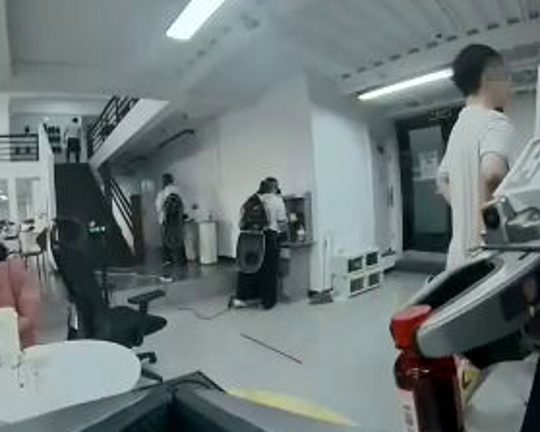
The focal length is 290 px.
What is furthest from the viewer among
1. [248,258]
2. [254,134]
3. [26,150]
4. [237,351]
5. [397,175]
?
[26,150]

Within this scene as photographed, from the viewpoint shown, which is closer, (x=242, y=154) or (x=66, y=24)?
(x=66, y=24)

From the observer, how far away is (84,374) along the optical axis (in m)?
0.683

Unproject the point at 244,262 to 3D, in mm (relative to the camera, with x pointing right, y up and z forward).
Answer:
(-287, -555, 3518)

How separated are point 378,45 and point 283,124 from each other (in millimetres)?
1485

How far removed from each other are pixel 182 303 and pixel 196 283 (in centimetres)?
31.1

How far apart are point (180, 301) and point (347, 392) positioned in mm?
2353

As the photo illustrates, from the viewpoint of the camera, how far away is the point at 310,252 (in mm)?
3852

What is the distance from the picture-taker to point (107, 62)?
2.667 meters

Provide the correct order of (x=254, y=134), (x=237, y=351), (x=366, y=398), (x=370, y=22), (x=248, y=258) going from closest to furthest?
(x=366, y=398), (x=237, y=351), (x=370, y=22), (x=248, y=258), (x=254, y=134)

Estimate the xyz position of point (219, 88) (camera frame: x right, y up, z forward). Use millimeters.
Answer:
(-592, 1708, 3766)

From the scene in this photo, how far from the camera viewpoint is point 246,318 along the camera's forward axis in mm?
3092

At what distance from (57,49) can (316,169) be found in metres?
3.168

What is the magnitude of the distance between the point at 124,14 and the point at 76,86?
3.427 feet

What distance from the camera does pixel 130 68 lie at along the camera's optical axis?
293.4 cm

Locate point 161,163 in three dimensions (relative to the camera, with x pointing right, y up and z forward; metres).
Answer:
(-2.182, 1.127, 5.766)

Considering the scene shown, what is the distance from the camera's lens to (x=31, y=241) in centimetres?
468.9

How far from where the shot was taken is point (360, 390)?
1.849 metres

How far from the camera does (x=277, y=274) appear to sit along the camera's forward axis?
3.615 m

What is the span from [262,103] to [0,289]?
12.748 ft

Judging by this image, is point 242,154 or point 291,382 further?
point 242,154

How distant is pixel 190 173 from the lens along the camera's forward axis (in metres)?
5.256

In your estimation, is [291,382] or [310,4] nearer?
[291,382]
